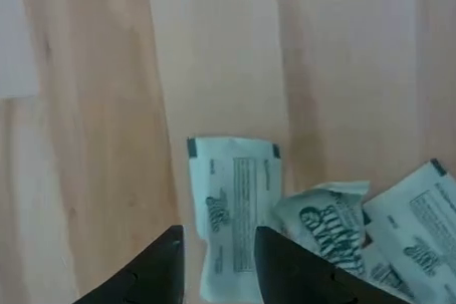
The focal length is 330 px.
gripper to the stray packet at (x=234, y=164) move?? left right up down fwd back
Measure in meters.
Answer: right by 0.005, then up by 0.022, then forward by 0.015
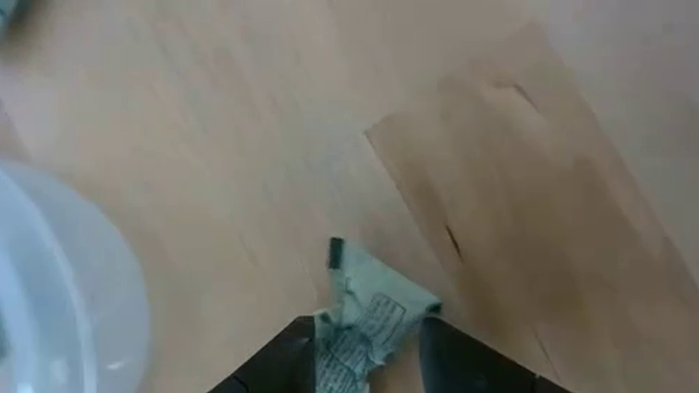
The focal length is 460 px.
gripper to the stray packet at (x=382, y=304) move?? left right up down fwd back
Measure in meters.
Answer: right by 0.003, then up by 0.008, then forward by 0.001
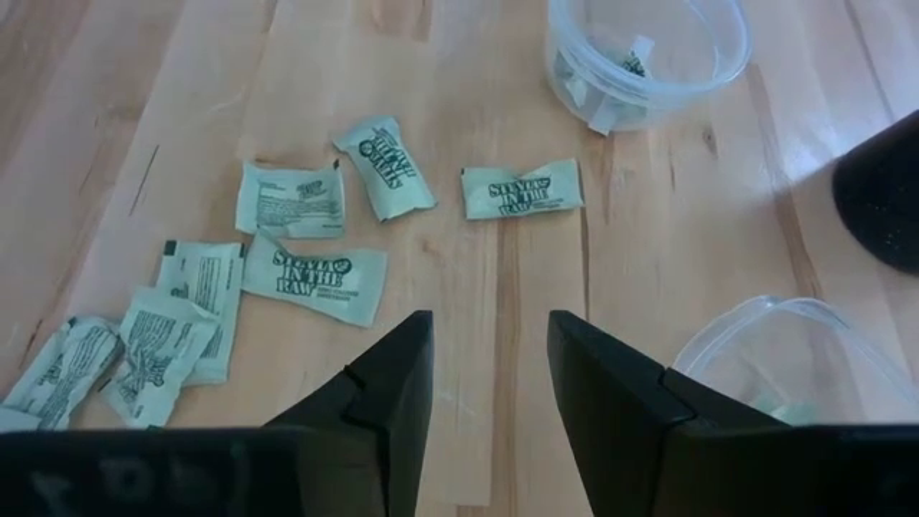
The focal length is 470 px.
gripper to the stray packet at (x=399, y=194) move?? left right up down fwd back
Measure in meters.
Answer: left by 0.038, then up by 0.006, then forward by 0.119
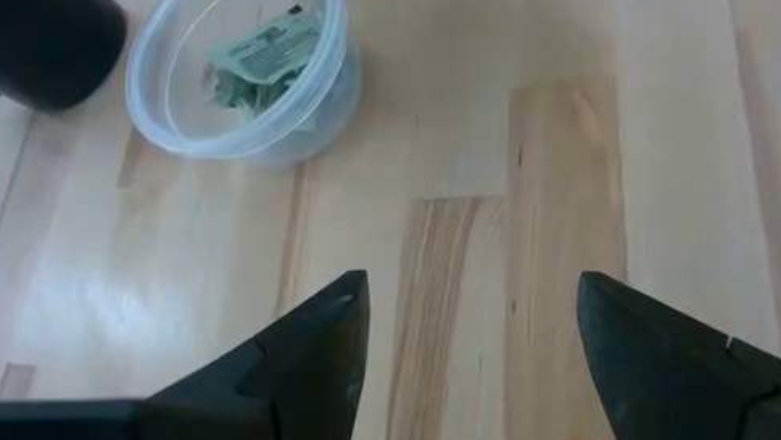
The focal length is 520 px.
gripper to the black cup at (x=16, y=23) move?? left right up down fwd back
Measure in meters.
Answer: left by 0.228, then up by 0.052, then forward by 0.192
